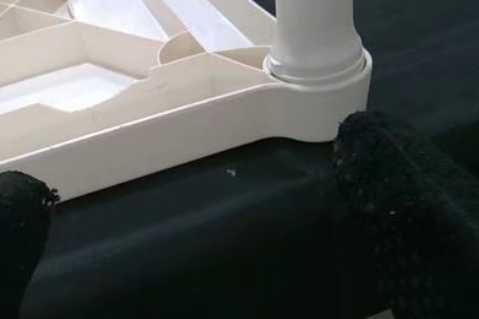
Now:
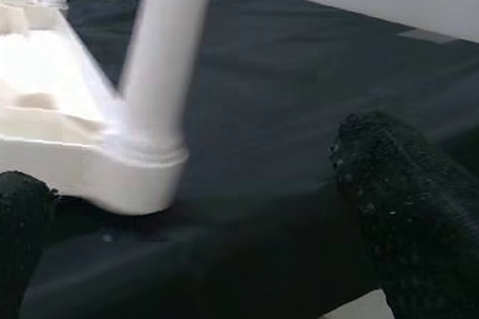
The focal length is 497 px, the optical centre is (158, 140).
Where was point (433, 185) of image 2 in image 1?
on the gripper
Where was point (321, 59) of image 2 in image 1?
out of view
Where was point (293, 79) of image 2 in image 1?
out of view
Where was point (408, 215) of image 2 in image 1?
on the gripper
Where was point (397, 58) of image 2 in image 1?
out of view
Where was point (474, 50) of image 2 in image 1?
out of view
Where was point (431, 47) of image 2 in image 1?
out of view
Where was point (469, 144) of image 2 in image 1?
out of view
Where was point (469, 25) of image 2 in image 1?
out of view
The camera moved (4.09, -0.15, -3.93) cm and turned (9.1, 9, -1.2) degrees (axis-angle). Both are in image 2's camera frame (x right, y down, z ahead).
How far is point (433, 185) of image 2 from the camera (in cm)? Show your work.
In image 1: it moves with the camera, so can't triangulate
Estimated depth ≈ 7.2 cm
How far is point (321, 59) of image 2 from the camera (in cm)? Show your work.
In image 1: out of view, so can't triangulate
Estimated depth ≈ 54.1 cm
